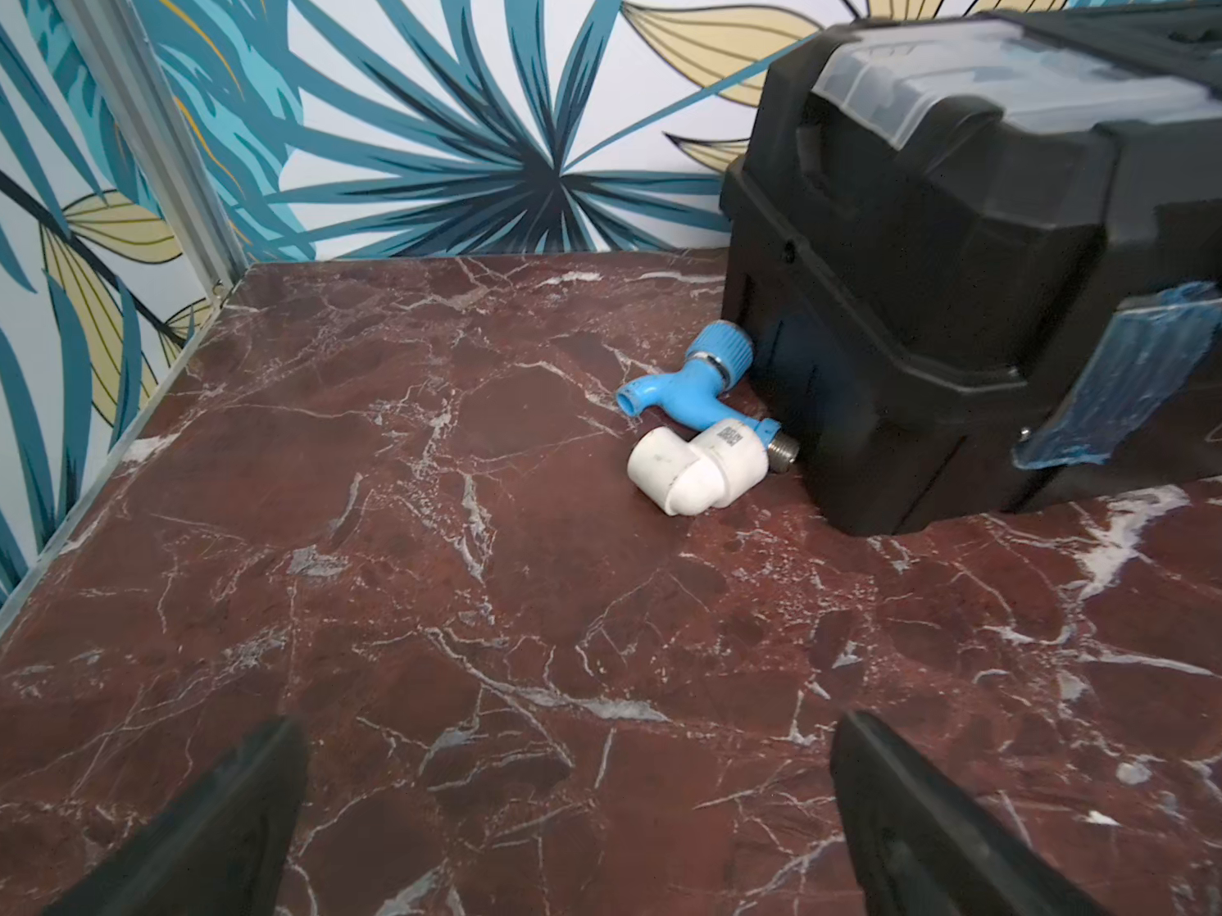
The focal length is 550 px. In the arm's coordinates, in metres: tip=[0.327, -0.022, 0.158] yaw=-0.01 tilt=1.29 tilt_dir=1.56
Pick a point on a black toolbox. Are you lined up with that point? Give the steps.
Black toolbox: pixel (1039, 280)
Spot straight below the gripper: (559, 897)
Error right in the image ≈ 0.153 m
Error up in the image ≈ 0.125 m
Image right, in the arm's axes = (cos(yaw), sin(yaw)) = (cos(-0.01), sin(-0.01)) = (1.000, -0.010)
Image up, in the arm's axes = (-sin(yaw), cos(yaw)) = (0.010, 1.000)
Move = error right · image right + error up · image up = 0.153 · (1.000, -0.010) + 0.125 · (0.010, 1.000) = (0.154, 0.123) m
Target = tip + move = (0.327, -0.022) + (0.154, 0.123) = (0.481, 0.101) m
Distance to move = √(0.154² + 0.123²) = 0.197 m
Lined up (within 0.02 m)? 0.197 ≥ 0.02, so no
